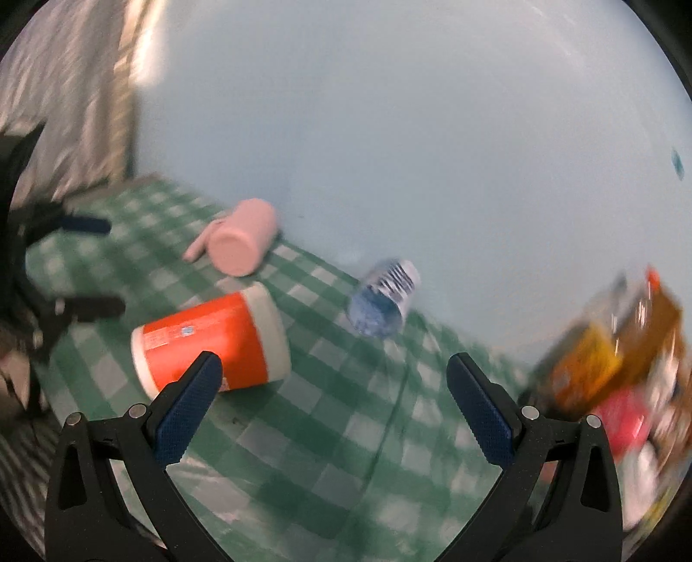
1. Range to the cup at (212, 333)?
about 16.4 cm
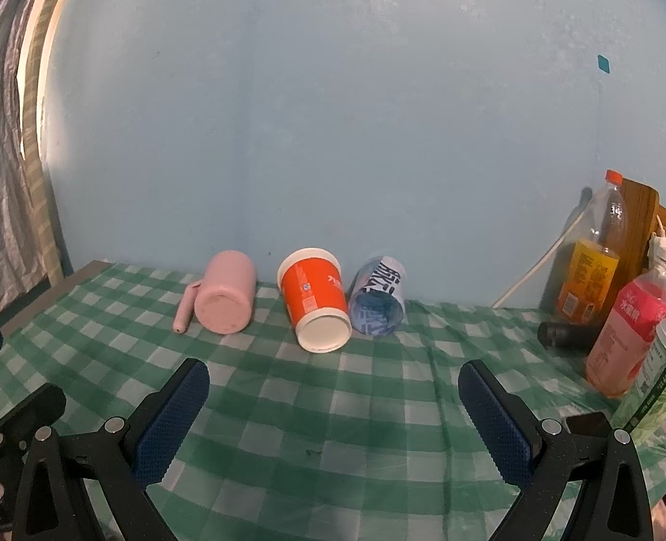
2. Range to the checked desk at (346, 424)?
about 23.9 cm
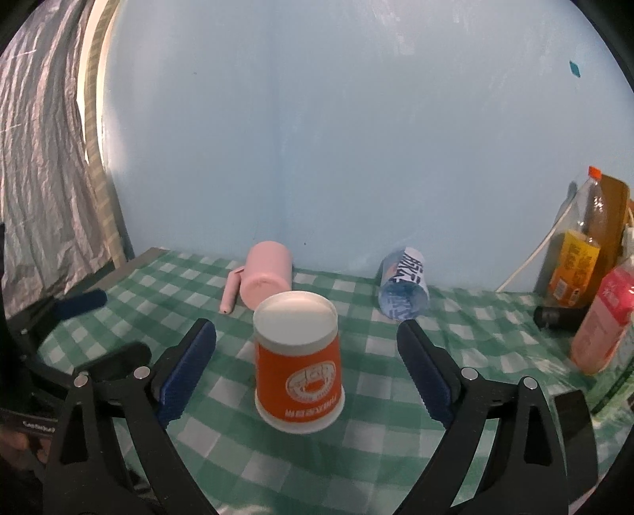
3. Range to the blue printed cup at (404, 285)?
about 28.9 cm
